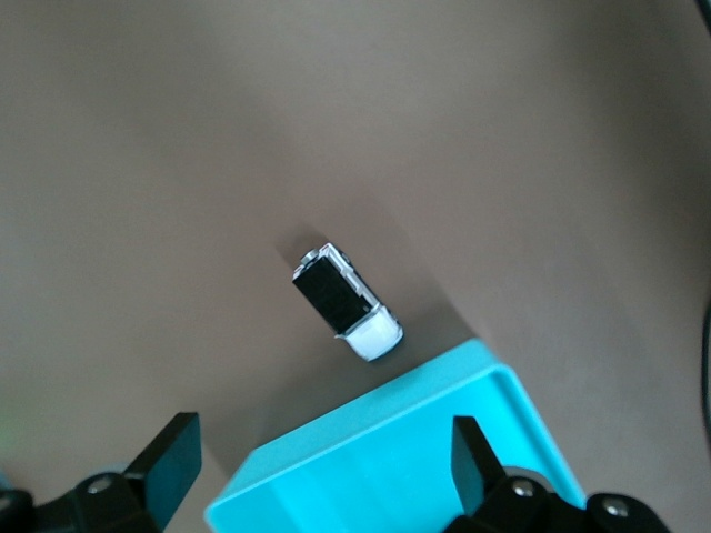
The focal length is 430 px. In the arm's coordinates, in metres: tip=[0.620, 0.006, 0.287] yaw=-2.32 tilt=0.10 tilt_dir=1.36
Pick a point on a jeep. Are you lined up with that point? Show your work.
Jeep: at (346, 301)
Spot straight below the gripper: (364, 296)
Error right in the picture ≈ -0.016 m
Error up in the picture ≈ -0.004 m
Picture right, in the arm's axes = (cos(yaw), sin(yaw)) = (cos(-2.32), sin(-2.32)) = (-0.681, -0.732)
Picture up, in the arm's axes = (-sin(yaw), cos(yaw)) = (0.732, -0.681)
Move = error right × picture right + error up × picture up = -0.016 × (-0.681, -0.732) + (-0.004) × (0.732, -0.681) = (0.008, 0.014) m
Target = tip + move = (0.620, 0.006) + (0.008, 0.014) = (0.628, 0.020) m
Length of the move = √(0.008² + 0.014²) = 0.016 m
Lined up (within 0.02 m)? 0.016 < 0.02, so yes
